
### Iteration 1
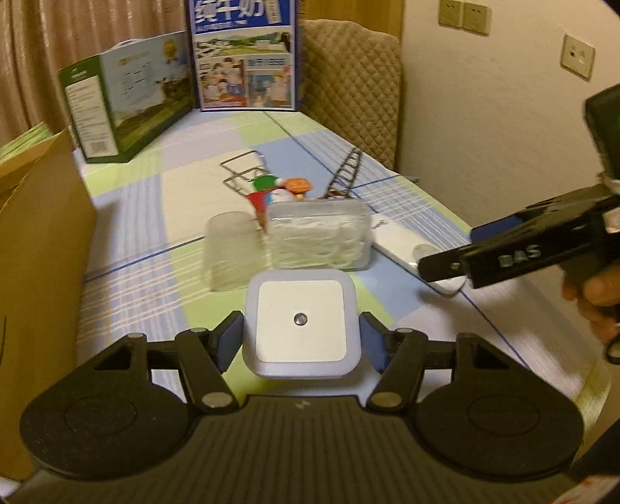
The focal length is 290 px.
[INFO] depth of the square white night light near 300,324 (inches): 5.8
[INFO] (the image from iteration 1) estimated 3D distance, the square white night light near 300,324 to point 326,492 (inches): 4.5
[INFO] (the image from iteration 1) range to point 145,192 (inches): 13.8

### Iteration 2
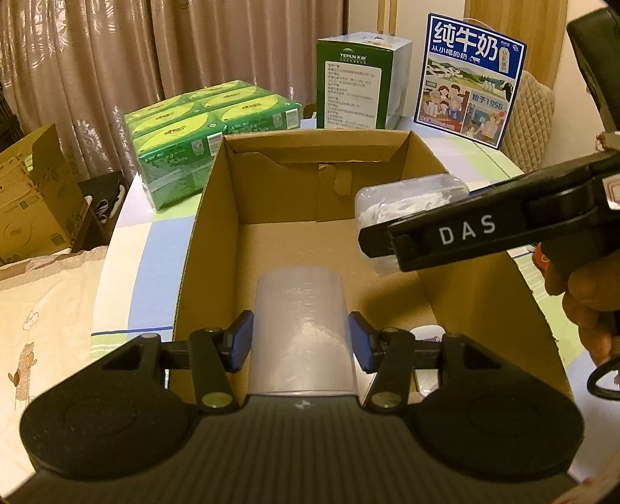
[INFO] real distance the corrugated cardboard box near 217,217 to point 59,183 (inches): 37.1
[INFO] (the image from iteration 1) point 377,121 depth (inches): 30.9
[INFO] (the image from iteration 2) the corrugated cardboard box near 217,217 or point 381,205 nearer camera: point 381,205

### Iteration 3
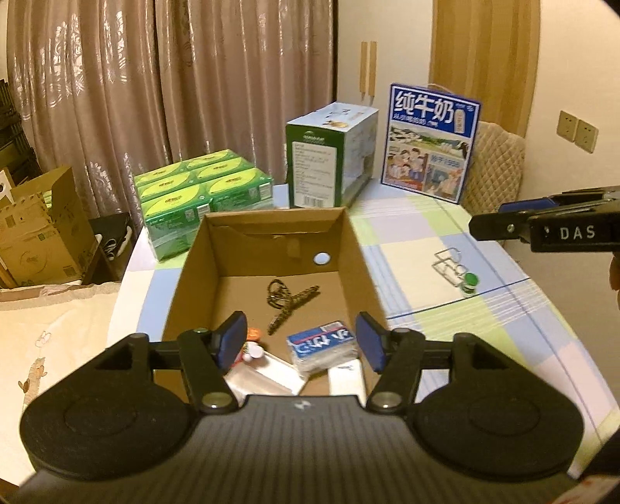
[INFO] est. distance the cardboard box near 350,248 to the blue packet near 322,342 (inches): 5.2
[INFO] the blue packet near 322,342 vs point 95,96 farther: point 95,96
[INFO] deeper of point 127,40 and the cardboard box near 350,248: point 127,40
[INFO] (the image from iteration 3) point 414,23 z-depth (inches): 23.7
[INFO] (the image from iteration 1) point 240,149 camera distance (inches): 16.9
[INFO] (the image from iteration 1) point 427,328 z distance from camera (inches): 8.3
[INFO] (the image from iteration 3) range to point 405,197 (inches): 28.1
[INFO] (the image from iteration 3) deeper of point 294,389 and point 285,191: point 285,191
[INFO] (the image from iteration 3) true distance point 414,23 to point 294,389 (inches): 36.5
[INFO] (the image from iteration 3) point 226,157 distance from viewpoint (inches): 26.3
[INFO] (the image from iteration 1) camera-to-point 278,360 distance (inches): 5.4
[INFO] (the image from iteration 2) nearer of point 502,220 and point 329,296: point 502,220
